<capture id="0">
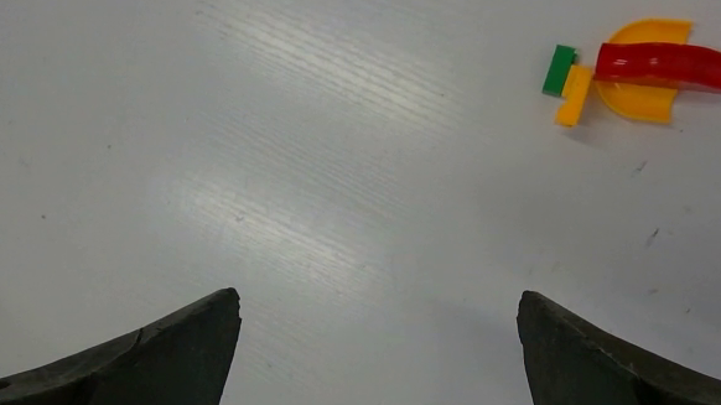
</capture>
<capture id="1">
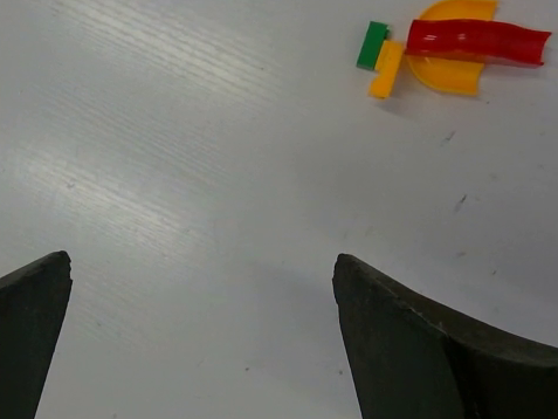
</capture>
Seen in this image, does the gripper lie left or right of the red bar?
Left
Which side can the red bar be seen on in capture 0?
Right
